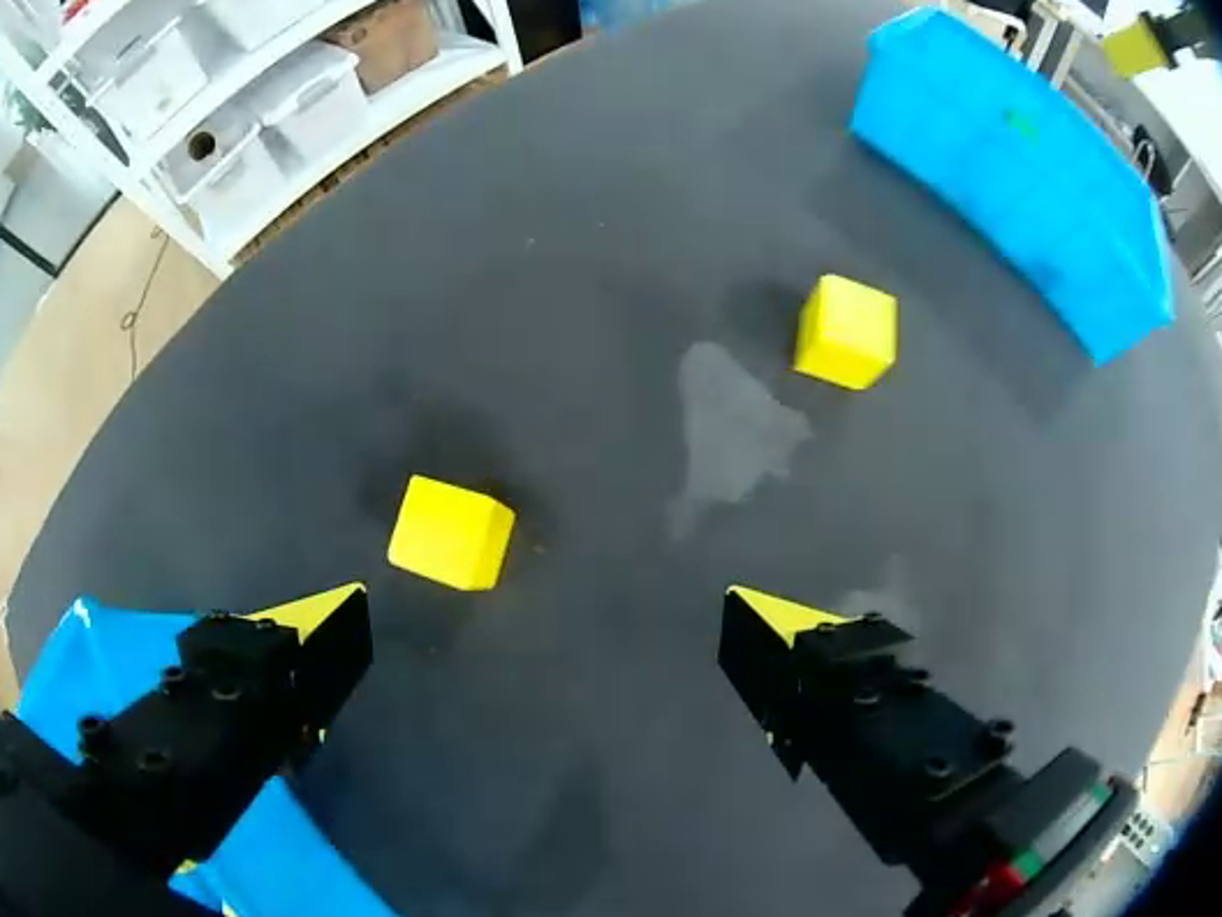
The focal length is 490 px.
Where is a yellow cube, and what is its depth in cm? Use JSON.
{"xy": [452, 533], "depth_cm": 14.8}
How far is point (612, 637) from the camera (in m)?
0.157
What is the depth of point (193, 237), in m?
1.017
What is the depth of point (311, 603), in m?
0.091
